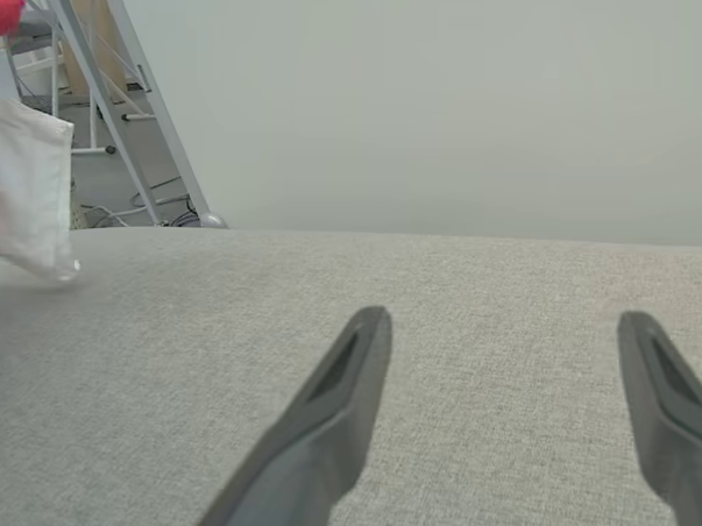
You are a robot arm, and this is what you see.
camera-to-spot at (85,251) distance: 0.544 m
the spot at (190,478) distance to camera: 0.257 m
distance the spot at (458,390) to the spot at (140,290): 0.264 m
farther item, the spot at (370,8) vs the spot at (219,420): the spot at (370,8)
